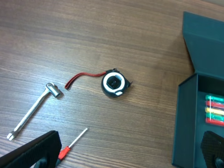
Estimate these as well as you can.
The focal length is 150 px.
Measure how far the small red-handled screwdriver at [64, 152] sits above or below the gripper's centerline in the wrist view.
down 0.169 m
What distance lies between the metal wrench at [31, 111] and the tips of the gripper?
0.295 m
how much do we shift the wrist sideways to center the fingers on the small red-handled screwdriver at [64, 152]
left 0.128 m
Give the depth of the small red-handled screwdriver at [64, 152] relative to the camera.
0.286 m
